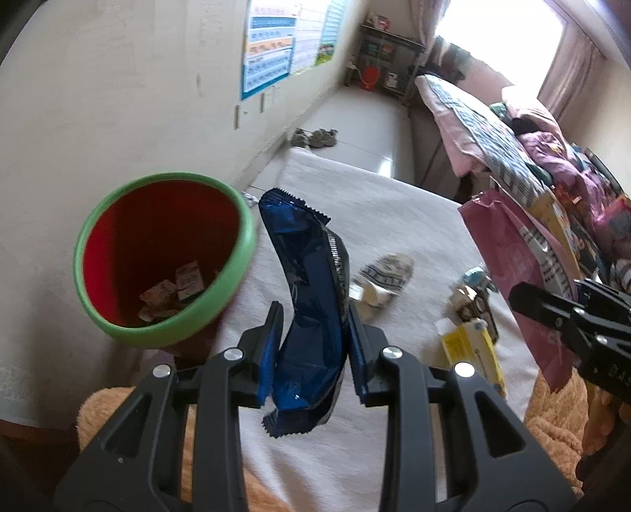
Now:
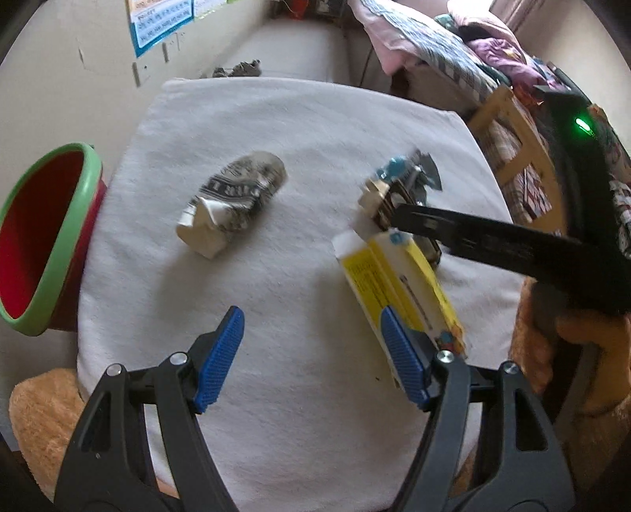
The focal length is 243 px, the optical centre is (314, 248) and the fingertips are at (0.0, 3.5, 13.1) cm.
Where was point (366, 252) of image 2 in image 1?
[457, 333]
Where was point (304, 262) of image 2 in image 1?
[415, 335]
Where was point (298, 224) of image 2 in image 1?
[412, 308]
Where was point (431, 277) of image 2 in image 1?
[493, 352]
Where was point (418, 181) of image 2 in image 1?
[485, 286]
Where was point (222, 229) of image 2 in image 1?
[377, 306]
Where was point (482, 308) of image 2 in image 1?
[512, 378]
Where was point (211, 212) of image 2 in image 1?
[378, 294]
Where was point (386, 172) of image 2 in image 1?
[469, 279]
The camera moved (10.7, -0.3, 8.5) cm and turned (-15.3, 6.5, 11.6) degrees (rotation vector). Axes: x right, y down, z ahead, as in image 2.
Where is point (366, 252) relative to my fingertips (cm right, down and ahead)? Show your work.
Same point in image 1: (457, 333)
Lens distortion: too large to triangulate
Estimated depth ≈ 17.8 cm
Right of the camera = (x - centre x) · depth / focal length = (366 - 314) · 17.8 / 243 = 3.8 cm
Down from the camera = (y - centre y) · depth / focal length = (252 - 248) · 17.8 / 243 = 0.3 cm
Offset = (right, down, depth) - fingertips = (3.8, 0.3, 17.8) - (0.0, 3.5, 13.1) = (3.8, -3.2, 4.7) cm
If I closed now, would that point be between the fingertips? no
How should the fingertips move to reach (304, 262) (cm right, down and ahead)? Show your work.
Same point in image 1: (415, 335)
Lens distortion: too large to triangulate
Estimated depth ≈ 19.8 cm
Right of the camera = (x - centre x) · depth / focal length = (304 - 314) · 19.8 / 243 = -0.8 cm
Down from the camera = (y - centre y) · depth / focal length = (262 - 248) · 19.8 / 243 = 1.1 cm
Offset = (right, down, depth) - fingertips = (-0.8, 1.1, 19.8) - (0.0, 3.5, 13.1) = (-0.8, -2.4, 6.7) cm
If I closed now, would that point be between the fingertips? no
